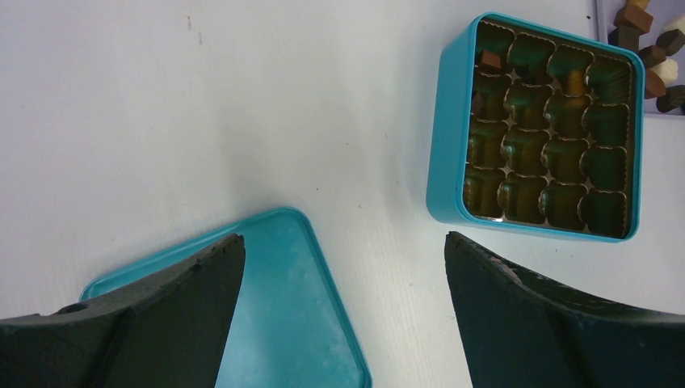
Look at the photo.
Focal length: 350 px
Suppose the planner flips the frame vertically. Which side, left or right, holds the chocolate at (631, 16)?
right
Rotating the image by a full turn, which half holds the chocolate at (631, 16), right or left?
right
